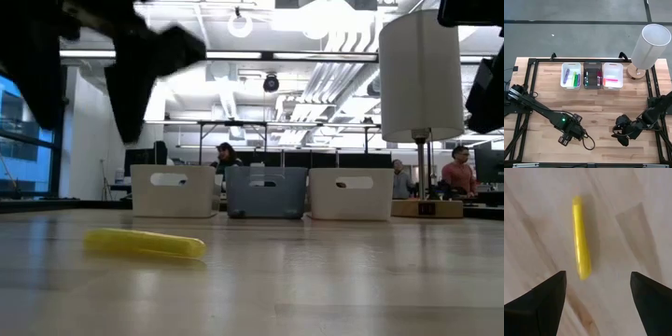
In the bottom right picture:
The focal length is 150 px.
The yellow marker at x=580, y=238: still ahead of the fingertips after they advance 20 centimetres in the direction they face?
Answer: No
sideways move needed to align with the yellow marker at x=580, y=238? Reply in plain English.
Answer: The lateral offset of the yellow marker at x=580, y=238 from the gripper fingertips is 1.8 centimetres to the left.
